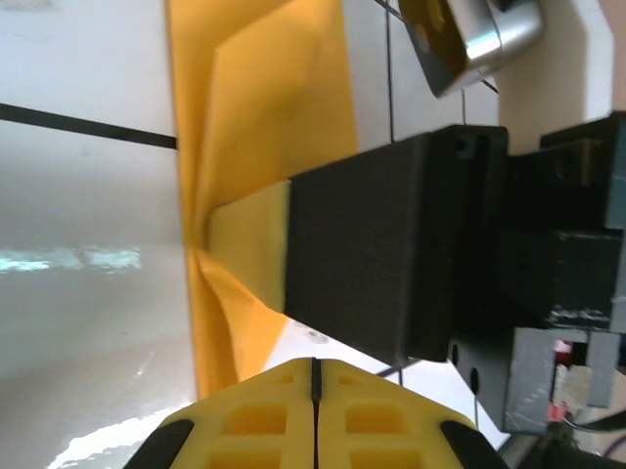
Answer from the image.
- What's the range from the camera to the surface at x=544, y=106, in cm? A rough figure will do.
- 11cm.
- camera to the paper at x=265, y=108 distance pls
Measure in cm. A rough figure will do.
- 15cm.
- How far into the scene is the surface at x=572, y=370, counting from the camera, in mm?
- 82mm.
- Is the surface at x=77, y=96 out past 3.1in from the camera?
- Yes.
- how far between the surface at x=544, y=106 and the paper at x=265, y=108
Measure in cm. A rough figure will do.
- 9cm.
